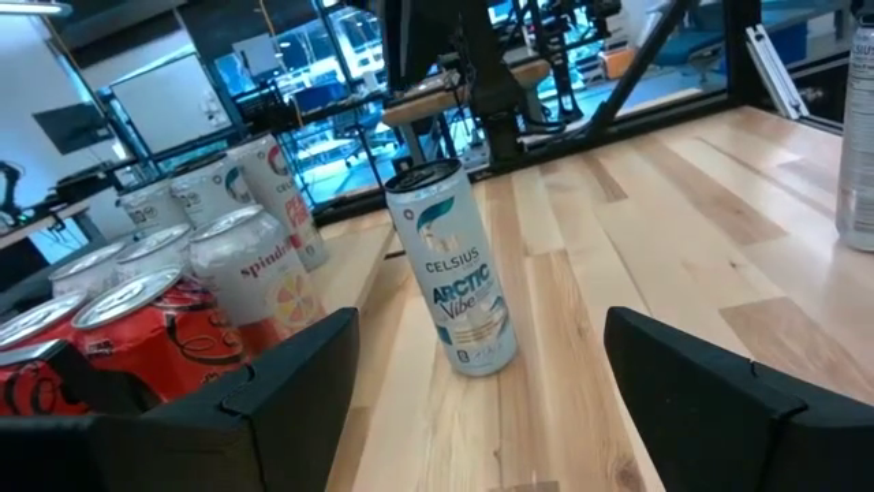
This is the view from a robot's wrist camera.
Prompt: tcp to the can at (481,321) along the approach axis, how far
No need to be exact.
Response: 7 inches

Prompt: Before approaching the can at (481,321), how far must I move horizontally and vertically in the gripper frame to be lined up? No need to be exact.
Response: 1 inch right; 4 inches down

